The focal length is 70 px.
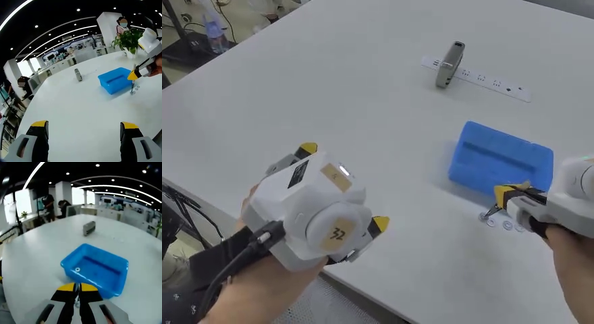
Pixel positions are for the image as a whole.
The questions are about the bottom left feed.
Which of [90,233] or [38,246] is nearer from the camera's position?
[38,246]

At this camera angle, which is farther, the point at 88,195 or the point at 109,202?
the point at 88,195

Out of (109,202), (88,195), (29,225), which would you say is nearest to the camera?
(29,225)

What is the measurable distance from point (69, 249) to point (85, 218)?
627mm

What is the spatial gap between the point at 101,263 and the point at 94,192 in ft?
21.474

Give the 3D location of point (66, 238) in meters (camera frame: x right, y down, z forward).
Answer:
(-0.079, -0.024, 0.400)

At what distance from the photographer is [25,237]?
455 millimetres

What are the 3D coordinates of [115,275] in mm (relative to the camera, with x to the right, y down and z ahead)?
(112, 103, 193)

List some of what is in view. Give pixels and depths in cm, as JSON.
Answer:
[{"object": "lone washer", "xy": [77, 269], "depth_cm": 22.1}]

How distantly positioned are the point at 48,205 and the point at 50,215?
1.262 feet

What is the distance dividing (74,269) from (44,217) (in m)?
2.209

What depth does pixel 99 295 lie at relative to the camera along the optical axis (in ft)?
0.209

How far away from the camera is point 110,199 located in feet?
13.524

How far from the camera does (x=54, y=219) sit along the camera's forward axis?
2.457 m

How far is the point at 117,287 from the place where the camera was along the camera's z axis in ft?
0.450

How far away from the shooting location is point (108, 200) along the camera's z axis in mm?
4230

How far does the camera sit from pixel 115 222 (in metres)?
0.734

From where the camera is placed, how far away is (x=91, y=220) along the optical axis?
2.511 feet
